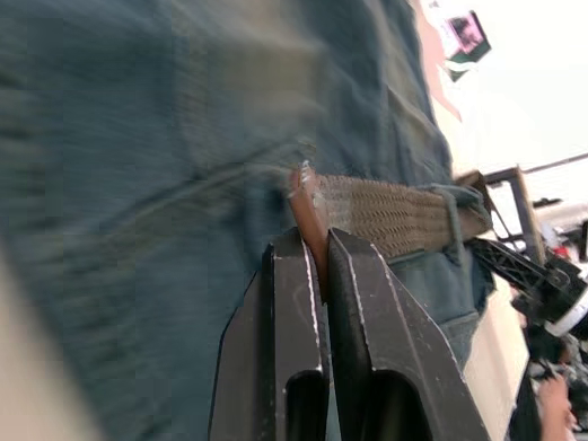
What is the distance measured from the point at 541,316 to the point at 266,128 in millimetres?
327

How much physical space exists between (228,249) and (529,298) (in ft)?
1.097

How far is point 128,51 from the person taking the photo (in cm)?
12.7

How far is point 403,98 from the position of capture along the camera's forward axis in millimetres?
389

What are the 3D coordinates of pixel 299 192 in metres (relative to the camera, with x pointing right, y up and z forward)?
(0.001, 0.006, 0.092)

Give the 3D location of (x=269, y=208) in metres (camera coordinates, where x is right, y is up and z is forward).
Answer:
(-0.009, 0.005, 0.165)

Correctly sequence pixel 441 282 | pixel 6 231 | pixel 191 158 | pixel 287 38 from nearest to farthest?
pixel 6 231 < pixel 191 158 < pixel 287 38 < pixel 441 282

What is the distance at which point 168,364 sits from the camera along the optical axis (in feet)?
0.399

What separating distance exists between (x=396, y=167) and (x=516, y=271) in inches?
6.39

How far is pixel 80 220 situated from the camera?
104 mm

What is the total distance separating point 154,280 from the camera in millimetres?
123

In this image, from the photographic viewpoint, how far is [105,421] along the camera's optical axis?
0.342 ft

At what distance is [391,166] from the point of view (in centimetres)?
31.1

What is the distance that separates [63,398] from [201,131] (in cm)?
8.8

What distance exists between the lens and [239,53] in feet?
0.593

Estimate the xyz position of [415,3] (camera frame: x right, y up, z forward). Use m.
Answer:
(0.177, 0.314, 0.641)

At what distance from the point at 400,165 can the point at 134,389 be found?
26.2cm

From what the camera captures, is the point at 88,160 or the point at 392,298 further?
the point at 88,160

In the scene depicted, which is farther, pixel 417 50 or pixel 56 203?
pixel 417 50

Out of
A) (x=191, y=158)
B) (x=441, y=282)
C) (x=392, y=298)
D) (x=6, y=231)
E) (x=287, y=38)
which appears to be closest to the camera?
(x=392, y=298)

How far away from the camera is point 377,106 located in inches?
11.86

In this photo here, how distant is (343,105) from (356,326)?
0.695 ft

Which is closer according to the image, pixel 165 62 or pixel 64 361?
pixel 64 361
